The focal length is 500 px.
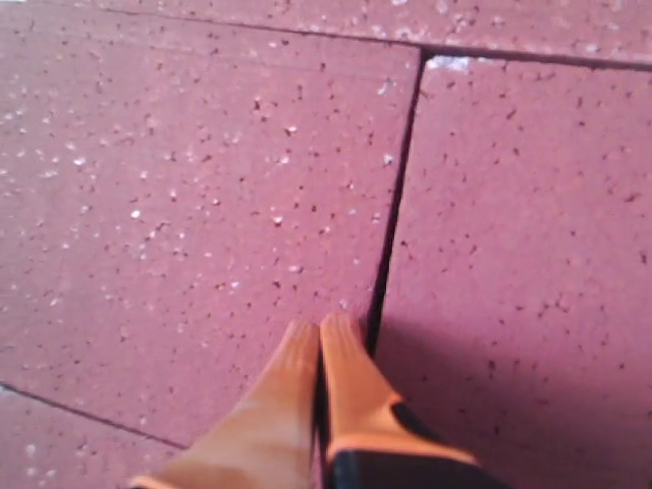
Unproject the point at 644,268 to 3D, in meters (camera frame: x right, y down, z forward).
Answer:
(0.073, 0.010, 0.117)

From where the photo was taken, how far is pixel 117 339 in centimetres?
15.3

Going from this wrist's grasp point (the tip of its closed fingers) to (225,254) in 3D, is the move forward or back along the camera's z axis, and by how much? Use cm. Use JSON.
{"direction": "forward", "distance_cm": 2.3}

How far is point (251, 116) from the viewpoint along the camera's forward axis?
141 mm

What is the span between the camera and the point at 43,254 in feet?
0.521

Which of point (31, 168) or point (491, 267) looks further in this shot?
point (31, 168)

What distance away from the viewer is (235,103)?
0.466 ft

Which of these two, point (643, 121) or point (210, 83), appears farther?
point (210, 83)

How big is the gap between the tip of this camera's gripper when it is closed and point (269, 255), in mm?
34

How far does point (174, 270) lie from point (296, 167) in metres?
0.048

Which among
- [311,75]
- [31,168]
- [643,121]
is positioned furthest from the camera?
[31,168]

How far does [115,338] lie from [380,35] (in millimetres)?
116

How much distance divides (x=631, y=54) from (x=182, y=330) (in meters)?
0.135

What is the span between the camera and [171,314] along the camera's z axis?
0.486 feet

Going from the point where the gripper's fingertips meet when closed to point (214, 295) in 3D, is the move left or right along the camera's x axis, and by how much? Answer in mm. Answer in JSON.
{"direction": "left", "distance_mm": 31}

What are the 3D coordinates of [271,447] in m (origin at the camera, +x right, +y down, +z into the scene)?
(-0.007, 0.030, 0.068)

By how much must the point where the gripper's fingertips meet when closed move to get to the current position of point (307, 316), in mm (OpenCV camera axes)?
(-4, -7, 17)

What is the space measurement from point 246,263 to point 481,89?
77 millimetres

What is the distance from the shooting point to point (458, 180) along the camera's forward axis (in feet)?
0.413

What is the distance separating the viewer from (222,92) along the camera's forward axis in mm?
143

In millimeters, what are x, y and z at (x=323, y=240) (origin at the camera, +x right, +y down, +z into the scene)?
(0, 4, 136)

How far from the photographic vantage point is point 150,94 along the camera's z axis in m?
0.149

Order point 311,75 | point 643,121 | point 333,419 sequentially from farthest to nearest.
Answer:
point 311,75 > point 643,121 > point 333,419

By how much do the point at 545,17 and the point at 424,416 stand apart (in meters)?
0.102

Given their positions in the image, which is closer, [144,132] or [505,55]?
[505,55]

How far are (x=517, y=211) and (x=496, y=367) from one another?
0.039 m

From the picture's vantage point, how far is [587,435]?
119 millimetres
